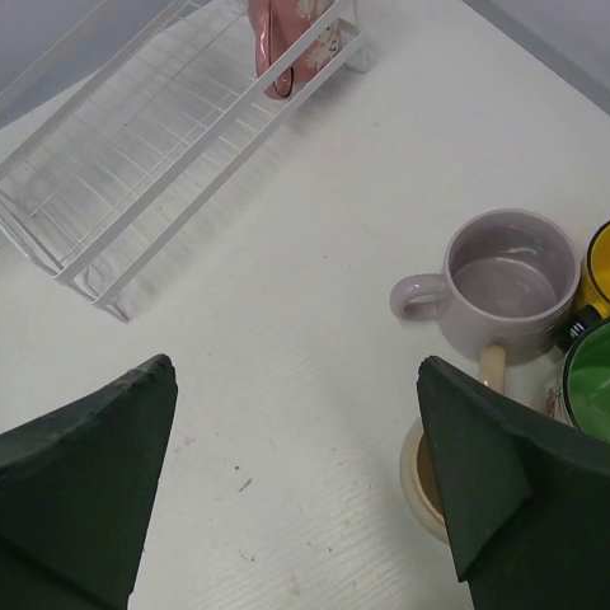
> If a crop mistakenly cut the lilac mug at (505, 286) out of the photo, which half was kept, left or right?
Options: right | left
left
> When the gripper slides sideways to push the lilac mug at (505, 286), which side of the gripper trails, left or right, from the camera's view?
Options: left | right
left
